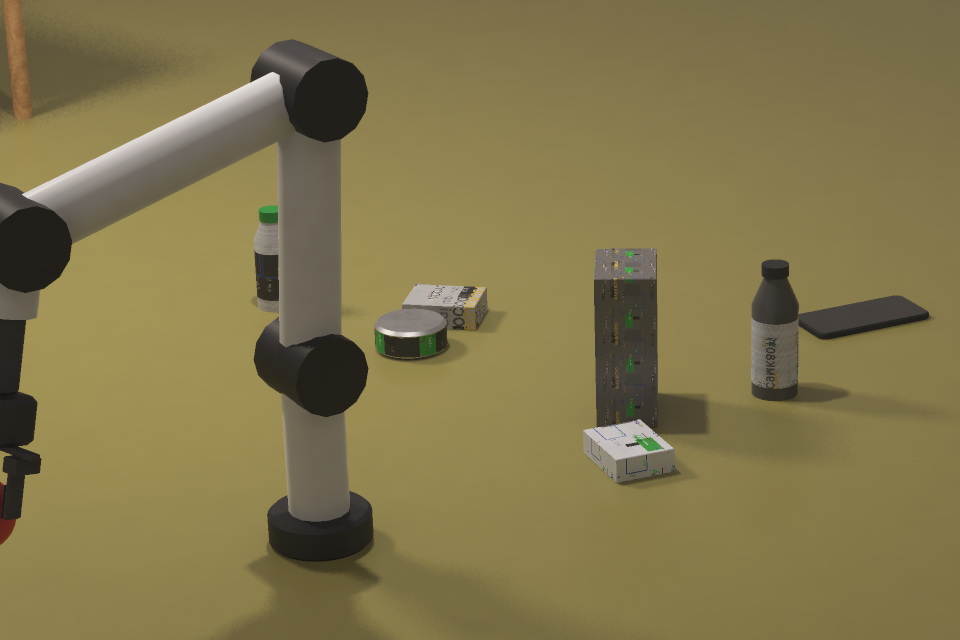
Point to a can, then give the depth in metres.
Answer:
(410, 334), 3.076 metres

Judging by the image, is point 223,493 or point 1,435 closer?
point 1,435

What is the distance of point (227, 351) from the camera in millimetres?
3135

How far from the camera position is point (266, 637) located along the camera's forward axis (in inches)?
96.86

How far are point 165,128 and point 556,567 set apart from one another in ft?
1.875

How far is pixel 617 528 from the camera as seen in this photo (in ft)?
8.699

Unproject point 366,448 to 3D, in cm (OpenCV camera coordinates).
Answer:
(-12.2, 13.9, 285.7)

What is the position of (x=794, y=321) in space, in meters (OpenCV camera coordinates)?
(0.346, 0.002, 2.915)

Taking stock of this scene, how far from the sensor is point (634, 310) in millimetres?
2835

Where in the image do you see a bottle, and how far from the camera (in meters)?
(774, 335), 2.911 meters

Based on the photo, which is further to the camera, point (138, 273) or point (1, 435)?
point (138, 273)

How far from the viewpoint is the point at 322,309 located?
253.3 cm

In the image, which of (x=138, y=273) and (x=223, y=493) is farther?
(x=138, y=273)

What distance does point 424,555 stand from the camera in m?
2.609

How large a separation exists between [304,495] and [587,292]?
77.1 cm

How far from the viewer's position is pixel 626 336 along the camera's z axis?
2847 mm

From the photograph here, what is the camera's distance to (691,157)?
3.773 m

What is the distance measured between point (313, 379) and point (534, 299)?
0.766m

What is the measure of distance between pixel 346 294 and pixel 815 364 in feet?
2.024
